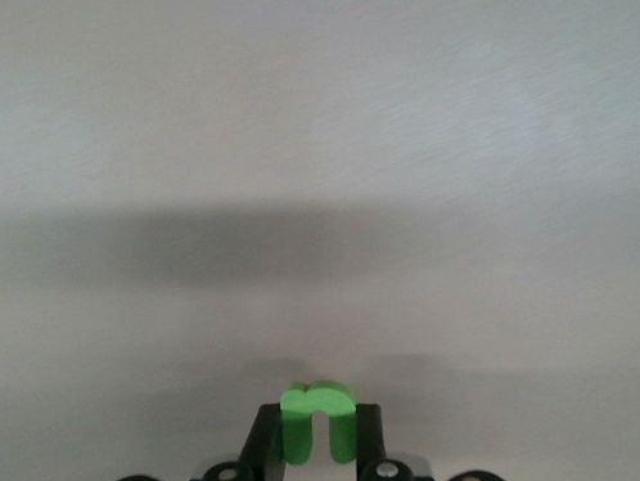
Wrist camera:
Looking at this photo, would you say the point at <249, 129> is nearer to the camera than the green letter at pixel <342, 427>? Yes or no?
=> no
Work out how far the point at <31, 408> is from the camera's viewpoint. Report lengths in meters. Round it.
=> 0.20 meters
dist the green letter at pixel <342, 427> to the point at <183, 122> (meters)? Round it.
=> 0.12 meters
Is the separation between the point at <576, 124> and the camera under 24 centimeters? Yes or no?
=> yes
